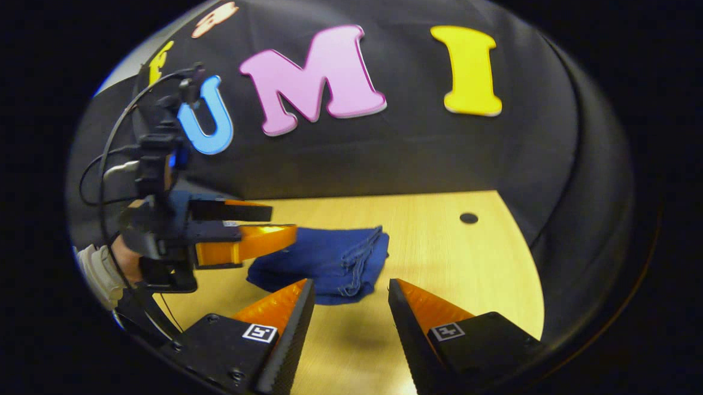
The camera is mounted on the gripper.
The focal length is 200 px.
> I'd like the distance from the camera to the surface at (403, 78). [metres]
Around 0.371 metres
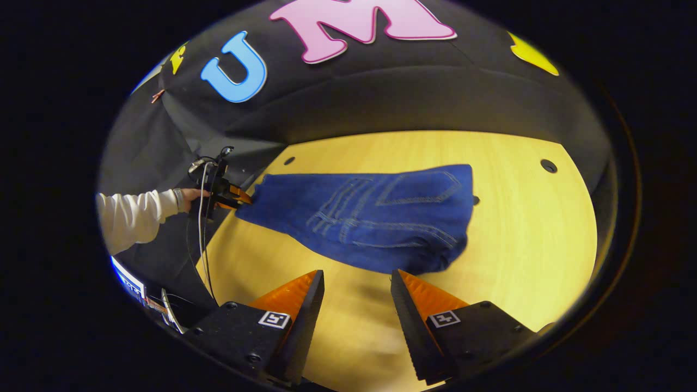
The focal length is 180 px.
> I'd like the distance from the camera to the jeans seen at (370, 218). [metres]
Around 0.287 metres
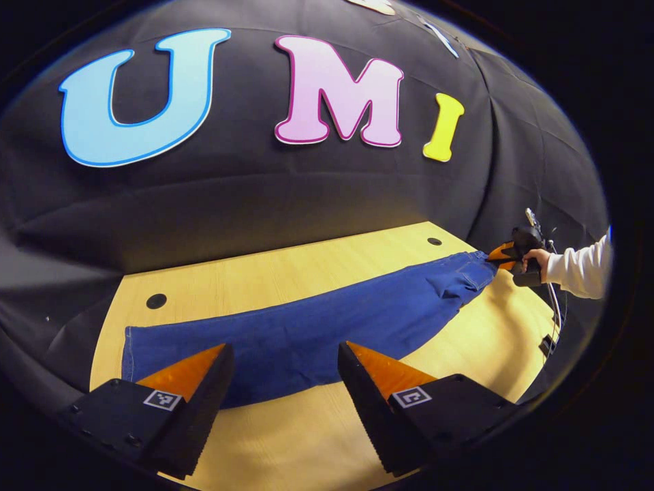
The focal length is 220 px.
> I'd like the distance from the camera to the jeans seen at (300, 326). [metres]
Around 0.357 metres
